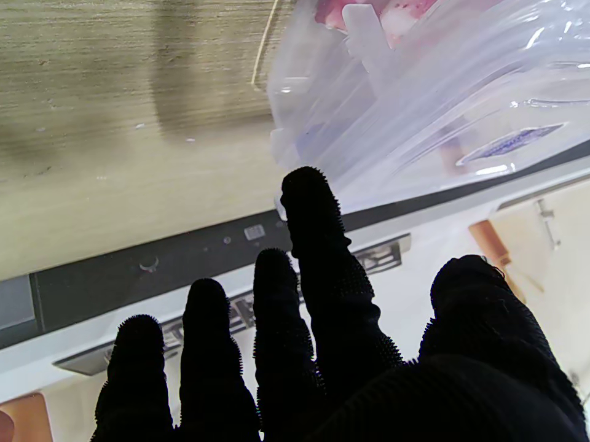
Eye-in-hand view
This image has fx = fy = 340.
Query: Need depth of point (588, 177) from the camera. I need it in centimeters.
Result: 70.4 cm
Query: Guess how far point (163, 40) is from the lens. I need it in centimeters.
Result: 13.3 cm
Query: Depth estimate for point (147, 302), please. I need it in centimeters.
Result: 41.4 cm
